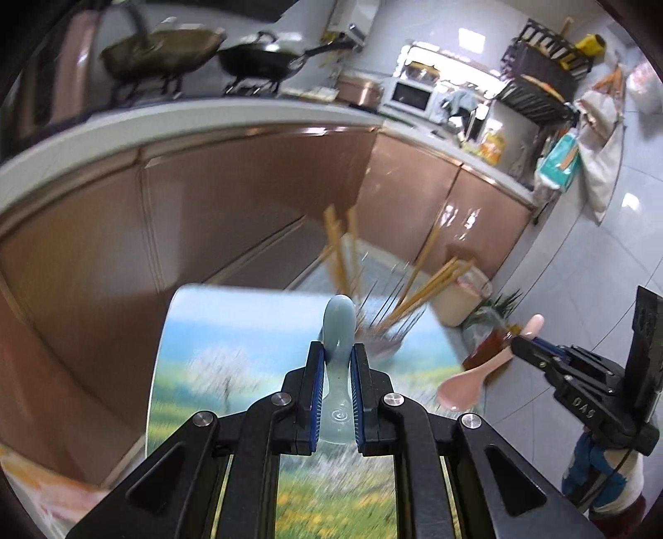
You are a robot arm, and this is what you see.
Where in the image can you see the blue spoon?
<339, 327>

